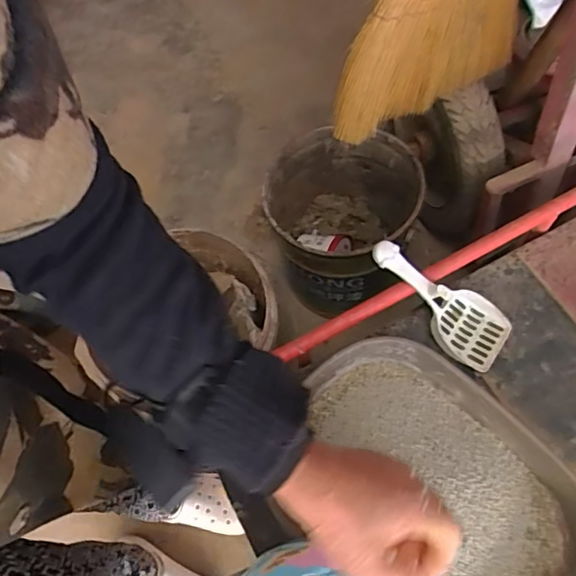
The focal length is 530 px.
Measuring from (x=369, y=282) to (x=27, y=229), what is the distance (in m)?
0.821

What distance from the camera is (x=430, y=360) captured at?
26.92 inches

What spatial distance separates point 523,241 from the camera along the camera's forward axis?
809 mm

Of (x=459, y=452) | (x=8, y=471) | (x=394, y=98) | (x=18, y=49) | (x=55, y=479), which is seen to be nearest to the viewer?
(x=18, y=49)

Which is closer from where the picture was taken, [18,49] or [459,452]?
[18,49]

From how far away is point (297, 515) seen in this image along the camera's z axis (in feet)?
1.048

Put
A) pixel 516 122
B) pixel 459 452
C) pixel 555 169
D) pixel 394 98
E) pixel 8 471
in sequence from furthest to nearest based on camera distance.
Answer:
pixel 516 122
pixel 555 169
pixel 394 98
pixel 459 452
pixel 8 471

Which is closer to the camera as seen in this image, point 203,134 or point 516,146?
point 516,146

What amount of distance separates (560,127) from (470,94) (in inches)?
6.39

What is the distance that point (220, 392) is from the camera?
30.1 cm

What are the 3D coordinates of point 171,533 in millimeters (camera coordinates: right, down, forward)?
(-230, 486, 1048)

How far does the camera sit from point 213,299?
32.5 cm

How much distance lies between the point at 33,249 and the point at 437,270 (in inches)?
22.76

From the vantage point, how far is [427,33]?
0.761 meters

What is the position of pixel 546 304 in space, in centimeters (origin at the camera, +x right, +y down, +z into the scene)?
(37.5, 2.4, 76.6)

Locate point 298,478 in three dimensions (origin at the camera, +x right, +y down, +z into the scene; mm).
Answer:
(6, 113, 313)

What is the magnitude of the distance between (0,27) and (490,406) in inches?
24.83

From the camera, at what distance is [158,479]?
31.3 centimetres

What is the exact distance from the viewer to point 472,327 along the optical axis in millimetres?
754

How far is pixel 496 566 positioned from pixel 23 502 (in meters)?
0.511

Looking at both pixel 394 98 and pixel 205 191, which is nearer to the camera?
pixel 394 98

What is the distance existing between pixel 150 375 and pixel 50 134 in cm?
15.0

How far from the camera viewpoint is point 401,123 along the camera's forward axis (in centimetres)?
115.4
